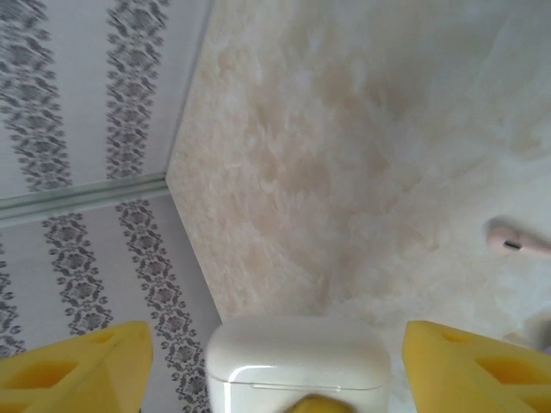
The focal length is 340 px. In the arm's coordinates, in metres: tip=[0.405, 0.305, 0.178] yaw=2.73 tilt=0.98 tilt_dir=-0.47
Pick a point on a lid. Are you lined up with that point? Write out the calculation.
Lid: pixel (316, 352)
Where the gripper would land if it went straight down: (535, 207)
Offset right in the image ≈ 0.004 m
Offset up in the image ≈ -0.008 m
Image right, in the arm's axes = (cos(yaw), sin(yaw)) = (cos(2.73), sin(2.73)) = (-0.916, 0.400)
Image up, in the arm's axes = (-sin(yaw), cos(yaw)) = (-0.400, -0.916)
Move = offset right * image right + offset up * image up = 0.004 * (-0.916, 0.400) + (-0.008) * (-0.400, -0.916) = (0.000, 0.009) m
New position = tip + move = (0.405, 0.305) + (0.000, 0.009) = (0.405, 0.314) m
Length of the move = sqrt(0.000^2 + 0.009^2) = 0.009 m
Lined up (within 0.02 m)? 0.009 < 0.02, so yes
